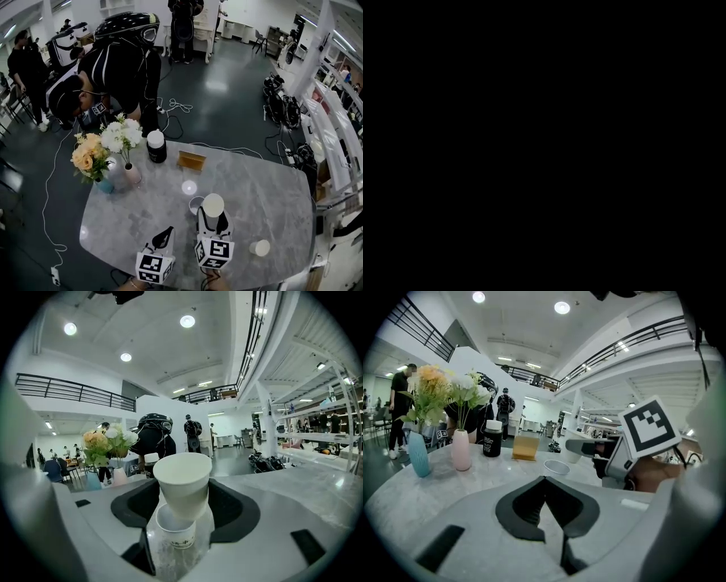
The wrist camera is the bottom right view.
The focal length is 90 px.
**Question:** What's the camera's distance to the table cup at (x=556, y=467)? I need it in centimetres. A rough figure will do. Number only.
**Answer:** 26

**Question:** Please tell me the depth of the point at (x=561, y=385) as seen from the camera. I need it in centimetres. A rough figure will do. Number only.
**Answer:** 464

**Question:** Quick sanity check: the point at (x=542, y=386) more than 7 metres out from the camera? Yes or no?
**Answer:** no

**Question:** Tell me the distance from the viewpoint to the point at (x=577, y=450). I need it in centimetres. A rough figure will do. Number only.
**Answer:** 15

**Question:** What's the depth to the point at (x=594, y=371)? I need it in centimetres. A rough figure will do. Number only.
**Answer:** 190

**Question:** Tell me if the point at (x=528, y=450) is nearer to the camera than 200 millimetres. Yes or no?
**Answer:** no

